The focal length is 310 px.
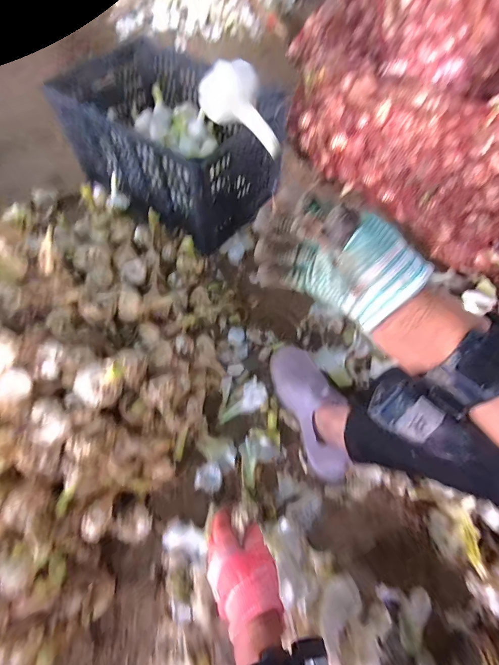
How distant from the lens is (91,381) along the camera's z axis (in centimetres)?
38.1

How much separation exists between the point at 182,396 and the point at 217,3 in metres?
1.534

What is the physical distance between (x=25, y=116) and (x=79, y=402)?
99.4 cm

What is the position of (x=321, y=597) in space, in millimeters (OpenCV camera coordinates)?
(93, 344, 401)

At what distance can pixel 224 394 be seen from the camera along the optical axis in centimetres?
56.7

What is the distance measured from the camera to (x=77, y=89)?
683 millimetres

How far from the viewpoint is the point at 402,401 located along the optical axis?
0.210 meters

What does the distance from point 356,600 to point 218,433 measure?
0.975 ft

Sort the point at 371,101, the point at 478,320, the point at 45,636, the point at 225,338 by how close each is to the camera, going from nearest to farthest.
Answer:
the point at 478,320
the point at 45,636
the point at 225,338
the point at 371,101

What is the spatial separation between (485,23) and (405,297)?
3.185 ft

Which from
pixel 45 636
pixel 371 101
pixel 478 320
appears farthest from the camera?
pixel 371 101

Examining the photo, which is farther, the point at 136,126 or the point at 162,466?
the point at 136,126

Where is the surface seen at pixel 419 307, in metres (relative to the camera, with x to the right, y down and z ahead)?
(0.116, -0.017, 0.211)

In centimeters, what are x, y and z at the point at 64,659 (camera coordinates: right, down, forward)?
(-25.1, 44.3, 41.9)

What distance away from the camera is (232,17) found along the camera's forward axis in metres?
1.205

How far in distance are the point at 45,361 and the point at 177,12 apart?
59.38 inches

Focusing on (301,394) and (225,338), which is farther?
(225,338)

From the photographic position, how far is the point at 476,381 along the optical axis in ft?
0.640

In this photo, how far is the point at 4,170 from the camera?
888 millimetres

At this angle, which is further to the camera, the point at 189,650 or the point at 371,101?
the point at 371,101

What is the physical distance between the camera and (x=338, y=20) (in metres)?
0.978

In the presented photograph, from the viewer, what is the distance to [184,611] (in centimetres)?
43.0

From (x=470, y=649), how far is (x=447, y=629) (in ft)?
0.096
